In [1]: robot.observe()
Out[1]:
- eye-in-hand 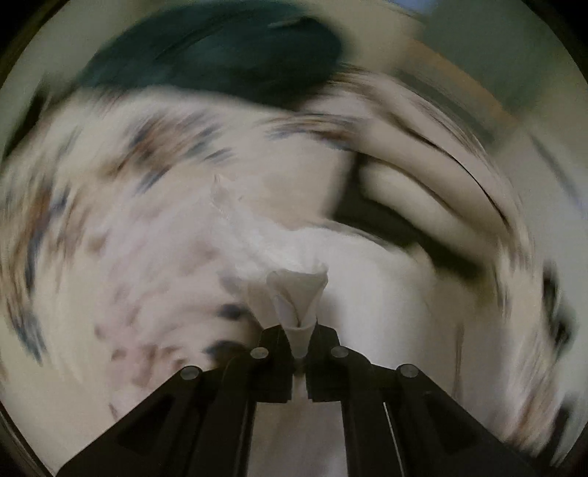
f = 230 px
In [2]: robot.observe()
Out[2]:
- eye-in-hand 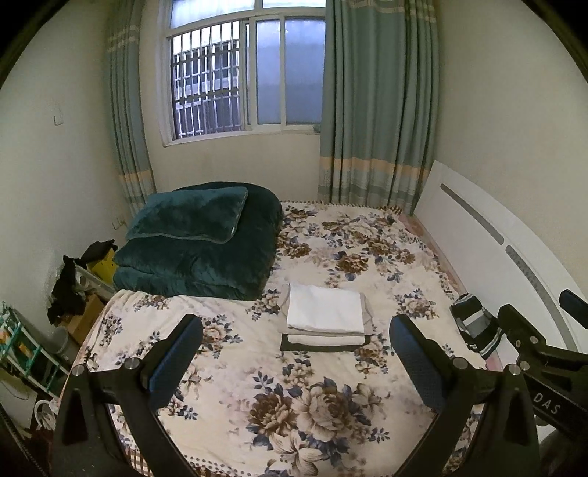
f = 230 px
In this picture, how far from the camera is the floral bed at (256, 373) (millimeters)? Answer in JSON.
{"estimate_mm": 775}
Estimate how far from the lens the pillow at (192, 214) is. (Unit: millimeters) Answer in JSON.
{"estimate_mm": 1255}
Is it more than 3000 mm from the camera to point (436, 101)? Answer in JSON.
{"estimate": false}
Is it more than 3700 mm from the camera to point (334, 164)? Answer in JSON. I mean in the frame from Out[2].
{"estimate": false}
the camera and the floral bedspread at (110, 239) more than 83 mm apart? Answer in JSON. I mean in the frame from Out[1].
{"estimate": true}
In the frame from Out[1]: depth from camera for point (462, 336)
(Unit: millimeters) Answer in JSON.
{"estimate_mm": 205}
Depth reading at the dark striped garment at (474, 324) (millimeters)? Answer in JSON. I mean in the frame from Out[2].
{"estimate_mm": 856}
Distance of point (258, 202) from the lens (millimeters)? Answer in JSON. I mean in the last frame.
{"estimate_mm": 1460}
